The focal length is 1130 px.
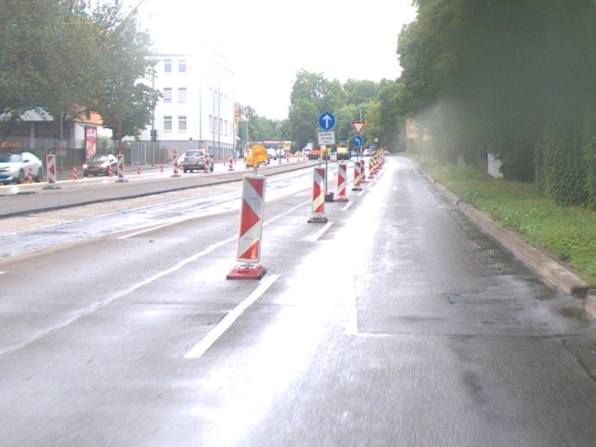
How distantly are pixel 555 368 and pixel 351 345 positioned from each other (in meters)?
1.80

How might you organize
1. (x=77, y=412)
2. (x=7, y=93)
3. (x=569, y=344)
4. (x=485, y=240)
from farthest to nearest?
(x=7, y=93) → (x=485, y=240) → (x=569, y=344) → (x=77, y=412)

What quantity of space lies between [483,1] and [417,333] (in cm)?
2516

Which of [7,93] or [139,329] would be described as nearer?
[139,329]

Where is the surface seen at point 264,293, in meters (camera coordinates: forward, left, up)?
(12.85, 0.37, -0.74)

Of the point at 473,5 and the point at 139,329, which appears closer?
the point at 139,329

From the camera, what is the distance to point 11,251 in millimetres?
18302

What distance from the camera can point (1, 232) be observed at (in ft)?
74.8

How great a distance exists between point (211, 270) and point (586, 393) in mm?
8755

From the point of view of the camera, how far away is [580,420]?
21.6 ft

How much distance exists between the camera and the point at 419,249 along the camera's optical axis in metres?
18.8

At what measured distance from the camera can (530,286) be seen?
42.9ft

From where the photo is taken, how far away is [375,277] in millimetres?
14667

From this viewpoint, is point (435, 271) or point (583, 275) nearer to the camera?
point (583, 275)

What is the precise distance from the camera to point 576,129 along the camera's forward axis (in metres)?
28.3

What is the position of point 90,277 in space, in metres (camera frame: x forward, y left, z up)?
(14.61, 2.57, -0.64)

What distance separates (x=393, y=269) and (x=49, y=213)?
1542 cm

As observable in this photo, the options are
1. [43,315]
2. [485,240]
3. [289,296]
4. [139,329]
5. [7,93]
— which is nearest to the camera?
[139,329]

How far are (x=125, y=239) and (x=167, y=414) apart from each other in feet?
44.5

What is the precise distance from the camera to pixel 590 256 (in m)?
14.4

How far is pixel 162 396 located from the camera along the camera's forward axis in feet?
24.3

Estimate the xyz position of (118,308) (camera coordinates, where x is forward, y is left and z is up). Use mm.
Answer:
(11510, 1756, -796)

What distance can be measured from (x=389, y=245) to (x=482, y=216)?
309 inches
